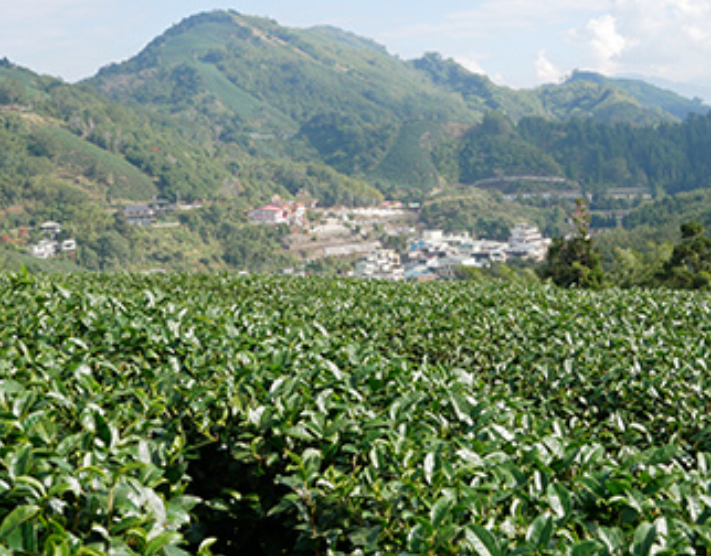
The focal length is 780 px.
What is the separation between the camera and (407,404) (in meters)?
2.62

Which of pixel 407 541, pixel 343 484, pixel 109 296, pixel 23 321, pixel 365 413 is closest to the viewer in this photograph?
pixel 407 541

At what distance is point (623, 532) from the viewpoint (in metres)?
1.83

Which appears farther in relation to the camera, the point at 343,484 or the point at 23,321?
the point at 23,321

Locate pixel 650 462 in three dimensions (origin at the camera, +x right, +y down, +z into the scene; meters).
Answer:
(0.89, 0.55, 2.31)

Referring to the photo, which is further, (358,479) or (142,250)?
(142,250)

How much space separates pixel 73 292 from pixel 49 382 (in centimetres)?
234

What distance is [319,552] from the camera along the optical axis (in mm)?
2181

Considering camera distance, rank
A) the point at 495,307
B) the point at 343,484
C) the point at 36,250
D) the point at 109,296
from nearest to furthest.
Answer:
the point at 343,484 → the point at 109,296 → the point at 495,307 → the point at 36,250

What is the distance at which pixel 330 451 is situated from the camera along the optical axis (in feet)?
7.77

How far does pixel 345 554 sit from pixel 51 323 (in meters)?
2.49

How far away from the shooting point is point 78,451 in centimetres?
227

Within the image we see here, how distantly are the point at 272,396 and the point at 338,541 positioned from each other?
0.68m

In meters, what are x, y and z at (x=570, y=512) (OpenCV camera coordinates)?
(0.54, 0.58, 1.93)

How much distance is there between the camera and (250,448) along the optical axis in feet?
8.32

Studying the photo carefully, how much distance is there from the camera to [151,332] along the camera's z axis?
359cm

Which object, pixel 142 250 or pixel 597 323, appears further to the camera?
pixel 142 250

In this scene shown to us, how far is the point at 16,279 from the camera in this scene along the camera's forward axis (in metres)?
5.69

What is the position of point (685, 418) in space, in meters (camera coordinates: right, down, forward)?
(1.52, 0.64, 3.49)

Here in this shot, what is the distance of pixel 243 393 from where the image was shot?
2806 mm

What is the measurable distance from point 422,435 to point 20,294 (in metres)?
3.43

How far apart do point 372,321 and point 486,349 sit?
98 centimetres

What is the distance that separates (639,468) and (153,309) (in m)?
2.87
